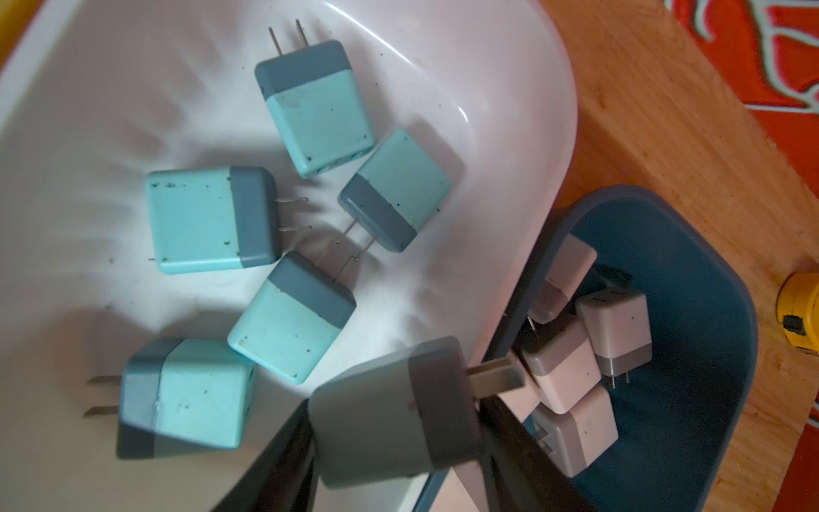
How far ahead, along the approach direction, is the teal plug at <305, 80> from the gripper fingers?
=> approx. 3.1 inches
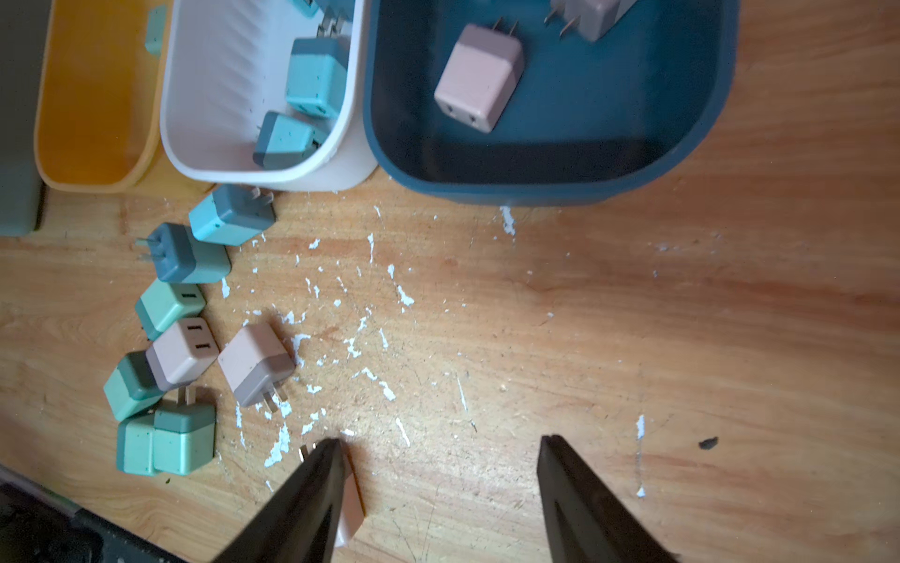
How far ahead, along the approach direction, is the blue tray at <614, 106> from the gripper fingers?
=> approx. 6.0 inches
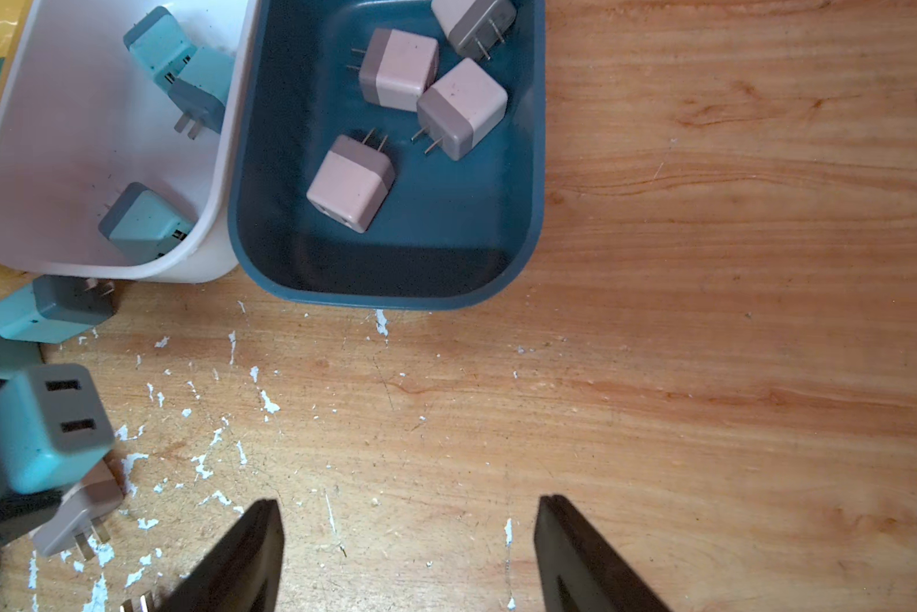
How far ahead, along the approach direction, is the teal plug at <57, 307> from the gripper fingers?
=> approx. 5.9 inches
